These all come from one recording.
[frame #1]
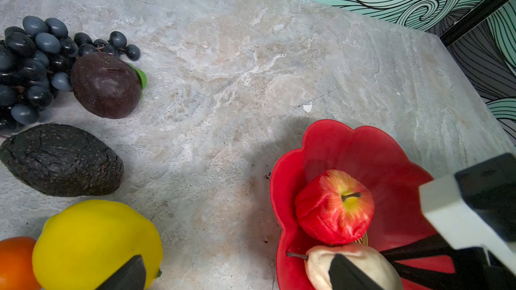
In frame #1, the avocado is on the left.
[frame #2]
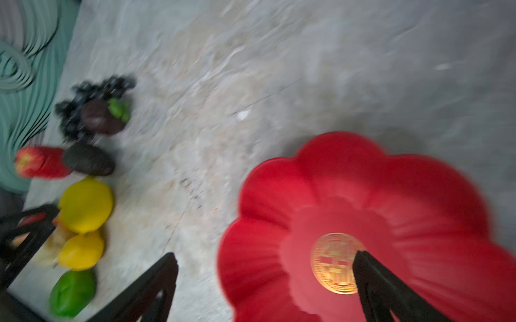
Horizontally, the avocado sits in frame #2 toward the left.
